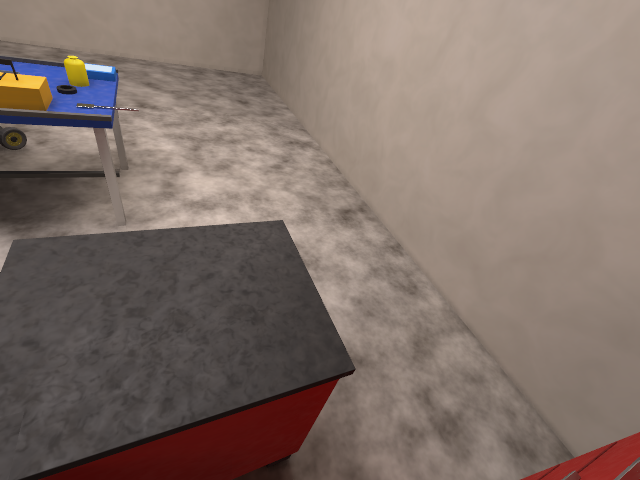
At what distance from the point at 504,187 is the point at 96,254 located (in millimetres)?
2343

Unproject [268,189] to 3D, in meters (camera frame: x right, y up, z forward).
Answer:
(-0.567, 0.556, 3.387)

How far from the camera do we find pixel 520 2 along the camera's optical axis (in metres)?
1.92

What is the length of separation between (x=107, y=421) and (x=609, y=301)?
89.63 inches

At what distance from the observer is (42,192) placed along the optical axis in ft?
8.48

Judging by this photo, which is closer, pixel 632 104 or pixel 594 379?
pixel 632 104

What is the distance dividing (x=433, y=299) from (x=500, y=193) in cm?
102.5

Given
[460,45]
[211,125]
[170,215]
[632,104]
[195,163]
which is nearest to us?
[632,104]

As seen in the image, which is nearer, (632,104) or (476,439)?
(632,104)

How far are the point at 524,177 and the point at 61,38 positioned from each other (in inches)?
279.16

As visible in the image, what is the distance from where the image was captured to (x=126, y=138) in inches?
138.67

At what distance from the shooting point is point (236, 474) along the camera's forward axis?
4.358 feet

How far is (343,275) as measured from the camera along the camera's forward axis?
8.672 feet

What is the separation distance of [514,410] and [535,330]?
0.55 meters

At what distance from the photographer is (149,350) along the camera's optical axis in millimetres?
848

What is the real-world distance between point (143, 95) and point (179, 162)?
1.99 metres

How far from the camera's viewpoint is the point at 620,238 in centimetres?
160.4

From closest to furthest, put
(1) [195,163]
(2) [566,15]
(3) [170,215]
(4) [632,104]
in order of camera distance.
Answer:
(4) [632,104], (2) [566,15], (3) [170,215], (1) [195,163]

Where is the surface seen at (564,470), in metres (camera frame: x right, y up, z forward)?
(0.778, -0.734, 0.979)

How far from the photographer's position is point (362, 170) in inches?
143.30

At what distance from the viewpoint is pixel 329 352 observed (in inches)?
38.03

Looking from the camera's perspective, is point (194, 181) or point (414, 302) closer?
point (414, 302)

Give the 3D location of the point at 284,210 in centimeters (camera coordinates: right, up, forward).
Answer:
(-36.5, 30.3, 316.0)
